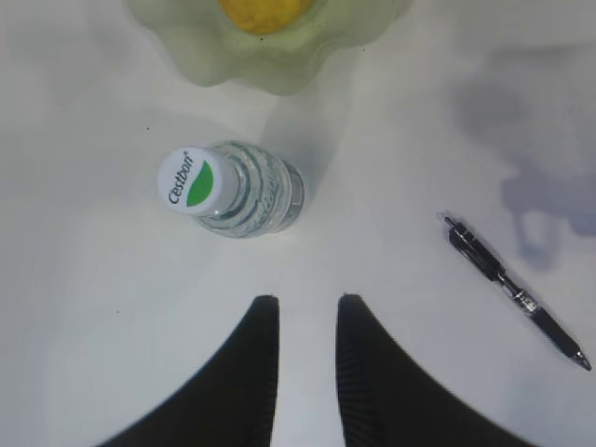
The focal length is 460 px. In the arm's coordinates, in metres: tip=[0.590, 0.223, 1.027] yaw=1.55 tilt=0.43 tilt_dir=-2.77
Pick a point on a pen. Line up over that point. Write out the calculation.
Pen: pixel (462, 237)
Spot straight below the gripper: (357, 257)
Error right in the picture: about 0.079 m
Error up in the picture: about 0.017 m
Picture right, in the arm's axes = (cos(yaw), sin(yaw)) = (cos(1.55), sin(1.55)) = (0.021, 1.000)
Picture up, in the arm's axes = (-sin(yaw), cos(yaw)) = (-1.000, 0.021)
Move = error right * picture right + error up * picture up = 0.079 * (0.021, 1.000) + 0.017 * (-1.000, 0.021) = (-0.015, 0.079) m
New position = tip + move = (0.590, 0.223) + (-0.015, 0.079) = (0.575, 0.302) m
Distance to move = sqrt((-0.015)^2 + 0.079^2) = 0.080 m
Lined up before moving (within 0.02 m)? 0.080 >= 0.02, so no
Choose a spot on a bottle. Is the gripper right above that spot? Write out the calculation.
Bottle: pixel (237, 188)
Spot straight below the gripper: (357, 257)
Error right in the picture: about -0.049 m
Error up in the picture: about 0.044 m
Picture right, in the arm's axes = (cos(yaw), sin(yaw)) = (cos(1.55), sin(1.55)) = (0.021, 1.000)
Picture up, in the arm's axes = (-sin(yaw), cos(yaw)) = (-1.000, 0.021)
Move = error right * picture right + error up * picture up = -0.049 * (0.021, 1.000) + 0.044 * (-1.000, 0.021) = (-0.045, -0.048) m
New position = tip + move = (0.590, 0.223) + (-0.045, -0.048) = (0.545, 0.175) m
Distance to move = sqrt((-0.045)^2 + (-0.048)^2) = 0.066 m
Lined up (within 0.02 m)? 0.066 >= 0.02, so no
